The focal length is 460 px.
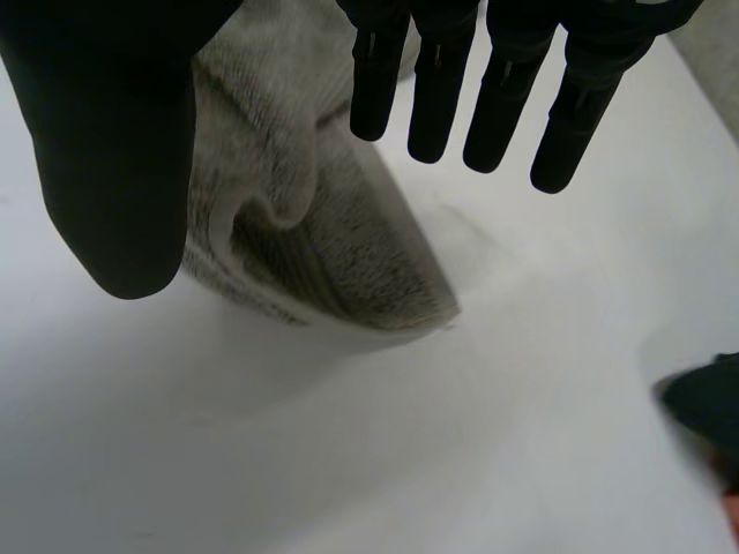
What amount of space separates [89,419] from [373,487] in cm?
11.5

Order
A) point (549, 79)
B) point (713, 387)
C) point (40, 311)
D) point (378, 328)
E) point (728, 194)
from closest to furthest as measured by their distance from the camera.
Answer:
point (40, 311), point (378, 328), point (713, 387), point (549, 79), point (728, 194)

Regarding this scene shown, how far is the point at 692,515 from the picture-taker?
269 mm

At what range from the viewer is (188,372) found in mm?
181

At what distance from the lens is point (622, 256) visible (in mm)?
343

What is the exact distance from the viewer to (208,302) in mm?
194

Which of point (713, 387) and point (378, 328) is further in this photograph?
point (713, 387)

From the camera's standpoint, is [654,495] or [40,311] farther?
[654,495]

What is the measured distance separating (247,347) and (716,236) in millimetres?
456

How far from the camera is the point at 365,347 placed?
217 mm

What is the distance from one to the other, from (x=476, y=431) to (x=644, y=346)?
16.4 centimetres

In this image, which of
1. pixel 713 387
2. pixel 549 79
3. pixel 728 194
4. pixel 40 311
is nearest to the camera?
pixel 40 311

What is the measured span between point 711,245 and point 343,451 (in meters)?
0.413

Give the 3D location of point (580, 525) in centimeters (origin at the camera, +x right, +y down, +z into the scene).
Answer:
(11.2, 13.1, 23.4)

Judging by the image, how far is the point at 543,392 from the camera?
256 mm

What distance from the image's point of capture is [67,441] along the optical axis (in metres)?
0.156

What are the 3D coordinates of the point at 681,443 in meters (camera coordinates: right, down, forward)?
(0.203, 0.109, 0.288)

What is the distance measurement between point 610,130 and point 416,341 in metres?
0.316

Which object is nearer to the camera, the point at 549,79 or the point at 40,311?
the point at 40,311

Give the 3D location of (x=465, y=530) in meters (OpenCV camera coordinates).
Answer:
(0.046, 0.117, 0.206)

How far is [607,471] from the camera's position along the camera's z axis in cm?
25.5

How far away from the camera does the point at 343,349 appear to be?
0.695ft

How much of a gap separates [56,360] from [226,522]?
0.281 ft
